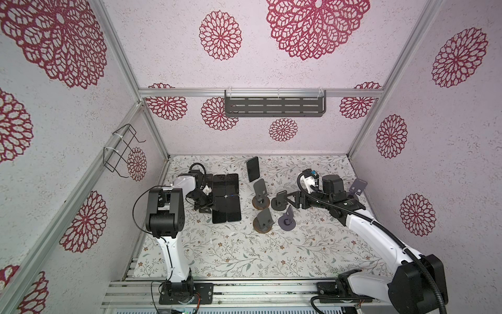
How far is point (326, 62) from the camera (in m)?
0.859
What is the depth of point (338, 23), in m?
0.755
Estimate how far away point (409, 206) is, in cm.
83.4
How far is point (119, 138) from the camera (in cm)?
78.9
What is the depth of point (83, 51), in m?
0.654
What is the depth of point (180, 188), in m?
0.576
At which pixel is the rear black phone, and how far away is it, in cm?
(252, 165), 100.5 cm
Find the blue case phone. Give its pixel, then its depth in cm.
(232, 183), 110.1 cm
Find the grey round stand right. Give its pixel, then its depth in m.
(357, 187), 0.982 m
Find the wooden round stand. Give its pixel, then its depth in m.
(263, 223), 0.875 m
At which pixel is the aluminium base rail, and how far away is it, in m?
(119, 293), 0.767 m
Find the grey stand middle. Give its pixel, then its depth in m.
(279, 203), 0.963 m
